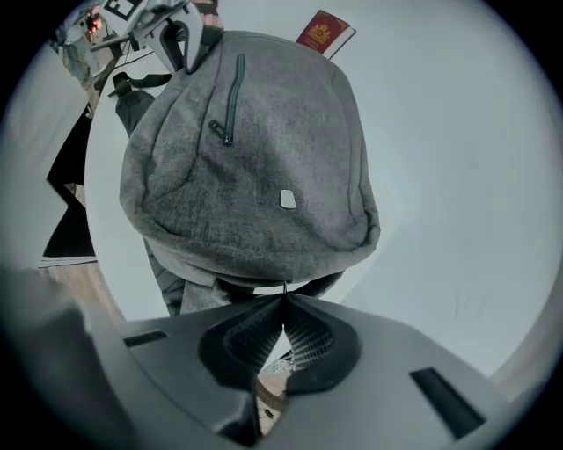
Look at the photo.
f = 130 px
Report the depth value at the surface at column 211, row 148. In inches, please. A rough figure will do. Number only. 5
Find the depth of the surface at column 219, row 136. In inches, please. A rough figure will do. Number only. 5
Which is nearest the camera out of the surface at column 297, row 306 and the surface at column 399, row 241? surface at column 297, row 306
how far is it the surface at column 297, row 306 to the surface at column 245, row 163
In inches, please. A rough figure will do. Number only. 6
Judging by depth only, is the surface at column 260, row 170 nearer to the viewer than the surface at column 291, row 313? Nope.
